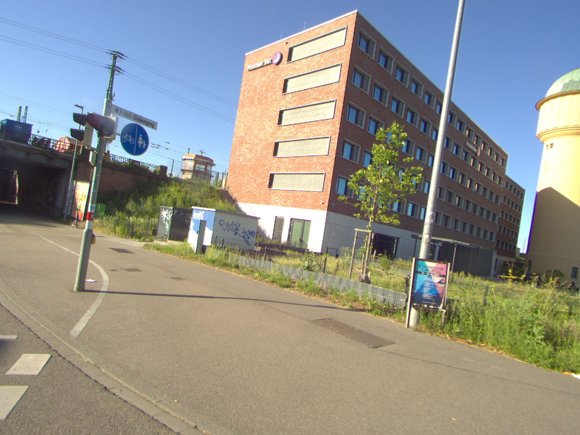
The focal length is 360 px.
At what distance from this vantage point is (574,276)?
222 feet

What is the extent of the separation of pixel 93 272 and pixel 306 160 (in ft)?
83.0

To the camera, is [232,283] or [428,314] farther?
[232,283]

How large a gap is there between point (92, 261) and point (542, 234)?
74.9 meters

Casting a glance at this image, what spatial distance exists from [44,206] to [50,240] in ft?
82.7

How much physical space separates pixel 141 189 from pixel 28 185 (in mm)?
20037

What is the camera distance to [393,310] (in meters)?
8.00

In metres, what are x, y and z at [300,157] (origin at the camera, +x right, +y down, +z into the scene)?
(0.89, -5.18, 32.50)

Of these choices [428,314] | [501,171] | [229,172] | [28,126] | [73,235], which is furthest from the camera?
[501,171]

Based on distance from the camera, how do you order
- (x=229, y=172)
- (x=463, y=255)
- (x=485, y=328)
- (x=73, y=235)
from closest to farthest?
(x=485, y=328) < (x=73, y=235) < (x=463, y=255) < (x=229, y=172)

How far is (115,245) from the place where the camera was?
15.2 metres

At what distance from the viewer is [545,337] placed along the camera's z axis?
6.32 m

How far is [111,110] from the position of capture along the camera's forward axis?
250 inches

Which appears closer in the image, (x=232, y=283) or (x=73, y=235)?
(x=232, y=283)

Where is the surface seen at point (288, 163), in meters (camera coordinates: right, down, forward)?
(-0.21, -4.85, 33.45)

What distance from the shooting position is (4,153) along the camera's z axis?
87.9ft

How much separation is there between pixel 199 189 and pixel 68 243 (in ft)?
75.8

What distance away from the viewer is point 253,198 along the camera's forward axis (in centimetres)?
3639

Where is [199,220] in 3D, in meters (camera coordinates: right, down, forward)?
(-4.57, 0.13, 17.77)

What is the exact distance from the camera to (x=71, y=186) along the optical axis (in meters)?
26.6

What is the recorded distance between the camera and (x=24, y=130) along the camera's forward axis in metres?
28.5

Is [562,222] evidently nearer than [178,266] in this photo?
No

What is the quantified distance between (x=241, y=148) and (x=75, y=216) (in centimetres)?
1832
